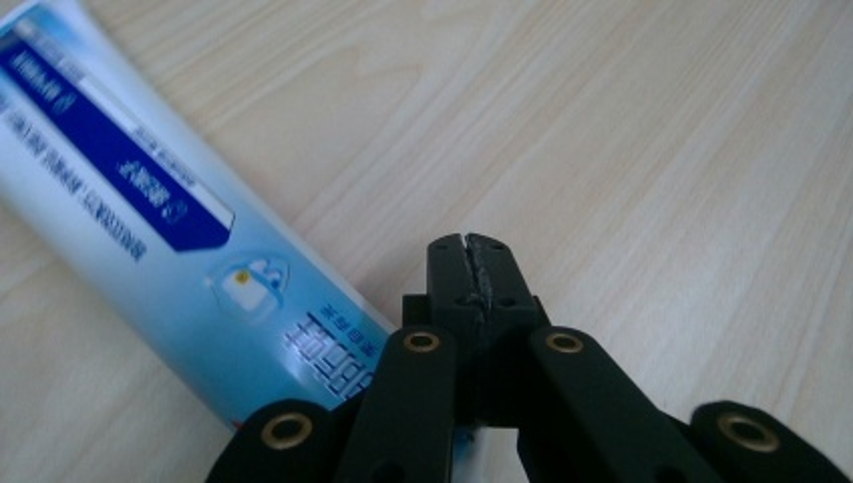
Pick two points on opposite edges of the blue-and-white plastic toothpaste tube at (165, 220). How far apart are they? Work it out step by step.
Real span ≈ 4.5 cm
Edge pixels: (97, 287), (224, 163)
Span in the image = √((224 − 97)² + (287 − 163)²) = 177 px
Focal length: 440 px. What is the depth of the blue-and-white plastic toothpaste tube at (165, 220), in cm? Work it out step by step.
Distance = focal length × real span / span in the image = 440 × 4.5 / 177 = 11.2 cm
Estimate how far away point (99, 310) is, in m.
0.117
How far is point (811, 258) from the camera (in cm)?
14.6
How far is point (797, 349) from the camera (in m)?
0.135
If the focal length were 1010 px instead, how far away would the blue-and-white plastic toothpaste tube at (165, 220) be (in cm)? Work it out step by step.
Distance = focal length × real span / span in the image = 1010 × 4.5 / 177 = 25.7 cm
